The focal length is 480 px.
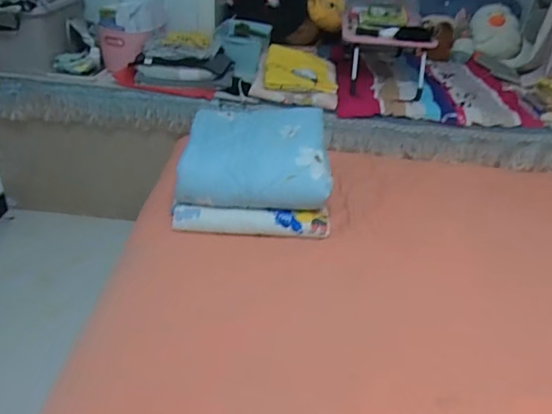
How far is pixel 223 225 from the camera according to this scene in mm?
1432

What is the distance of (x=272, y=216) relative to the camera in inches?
57.07

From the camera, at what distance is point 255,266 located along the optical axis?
1441 millimetres

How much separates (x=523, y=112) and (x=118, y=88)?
1.720 meters

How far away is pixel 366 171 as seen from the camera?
189.3 centimetres

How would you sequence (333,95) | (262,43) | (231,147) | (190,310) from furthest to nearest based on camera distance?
(262,43) > (333,95) > (231,147) > (190,310)

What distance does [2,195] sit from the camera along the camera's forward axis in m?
2.117

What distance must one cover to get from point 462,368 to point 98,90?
167.5 cm

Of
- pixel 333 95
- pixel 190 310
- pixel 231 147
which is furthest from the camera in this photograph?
pixel 333 95

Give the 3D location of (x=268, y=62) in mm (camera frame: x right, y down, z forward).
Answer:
(-32, -615, 2024)

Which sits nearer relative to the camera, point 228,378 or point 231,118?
point 228,378

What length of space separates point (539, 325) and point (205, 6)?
1.857 meters

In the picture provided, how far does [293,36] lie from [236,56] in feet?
2.307

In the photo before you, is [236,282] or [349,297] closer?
[236,282]

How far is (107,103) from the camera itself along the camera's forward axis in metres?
1.922

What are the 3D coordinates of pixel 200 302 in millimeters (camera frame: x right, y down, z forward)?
(-213, 270, 1339)

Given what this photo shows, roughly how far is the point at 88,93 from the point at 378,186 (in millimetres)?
1185

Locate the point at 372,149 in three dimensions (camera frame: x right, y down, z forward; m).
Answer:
(0.416, -0.246, 2.050)

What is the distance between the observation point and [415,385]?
155.2 cm

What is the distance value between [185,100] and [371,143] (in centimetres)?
79.5

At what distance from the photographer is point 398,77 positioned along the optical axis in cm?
234.5

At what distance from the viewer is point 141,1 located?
185.5cm
